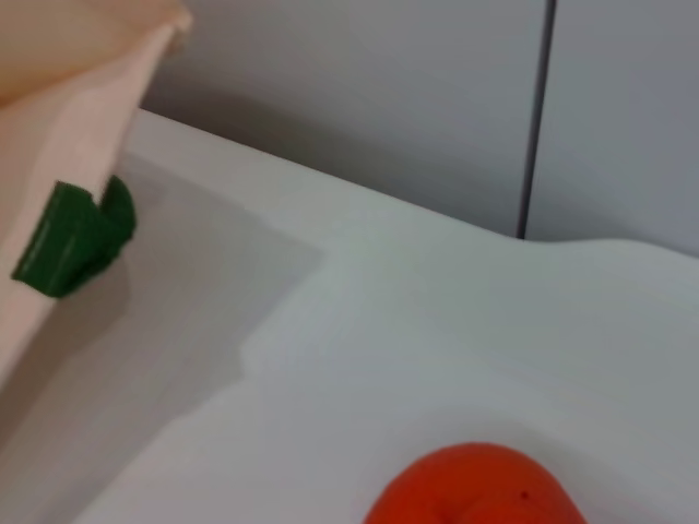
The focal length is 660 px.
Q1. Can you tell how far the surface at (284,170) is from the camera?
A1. About 36.2 cm

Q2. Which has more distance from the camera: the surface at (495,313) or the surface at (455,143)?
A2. The surface at (455,143)

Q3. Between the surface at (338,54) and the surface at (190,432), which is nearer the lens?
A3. The surface at (190,432)

